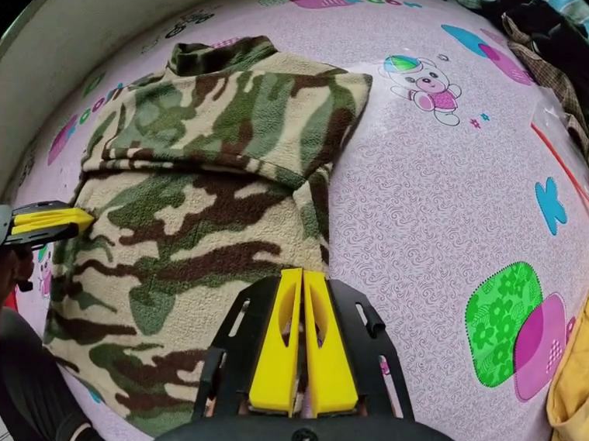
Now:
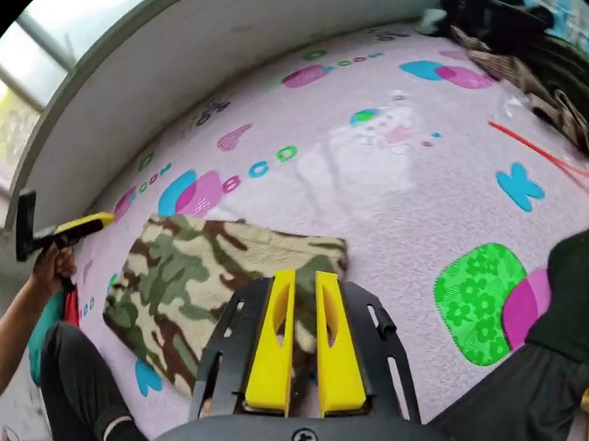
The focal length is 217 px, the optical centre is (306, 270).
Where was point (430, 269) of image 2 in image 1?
[467, 282]
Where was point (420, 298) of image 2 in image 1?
[452, 316]
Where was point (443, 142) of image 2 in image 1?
[491, 128]
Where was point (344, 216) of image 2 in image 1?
[376, 191]
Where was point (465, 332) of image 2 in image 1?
[484, 355]
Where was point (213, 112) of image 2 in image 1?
[190, 24]
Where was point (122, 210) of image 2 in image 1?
[58, 148]
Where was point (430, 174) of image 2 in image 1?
[478, 163]
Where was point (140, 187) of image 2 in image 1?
[82, 116]
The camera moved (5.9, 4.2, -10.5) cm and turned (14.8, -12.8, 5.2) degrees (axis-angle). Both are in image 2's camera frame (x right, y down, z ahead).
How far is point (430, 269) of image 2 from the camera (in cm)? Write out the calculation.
Same point in image 1: (467, 282)
Lens distortion: too large to triangulate
Depth ≈ 25.1 cm
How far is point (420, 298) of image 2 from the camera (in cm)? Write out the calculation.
Same point in image 1: (452, 316)
Lens distortion: too large to triangulate
Depth ≈ 24.5 cm
